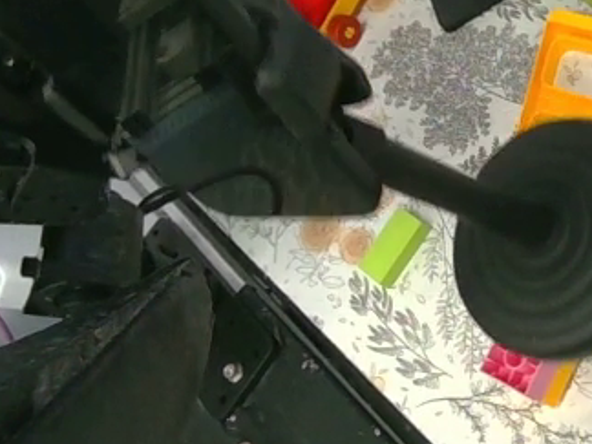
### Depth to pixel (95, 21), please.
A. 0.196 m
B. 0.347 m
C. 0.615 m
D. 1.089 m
A.

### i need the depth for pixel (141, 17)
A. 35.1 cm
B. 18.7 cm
B.

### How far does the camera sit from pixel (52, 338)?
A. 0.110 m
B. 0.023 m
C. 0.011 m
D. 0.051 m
A.

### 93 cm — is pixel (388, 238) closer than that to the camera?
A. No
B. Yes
B.

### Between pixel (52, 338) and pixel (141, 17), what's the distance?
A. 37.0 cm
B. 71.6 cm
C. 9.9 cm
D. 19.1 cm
C.

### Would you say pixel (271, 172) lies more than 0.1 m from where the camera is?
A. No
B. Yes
B.

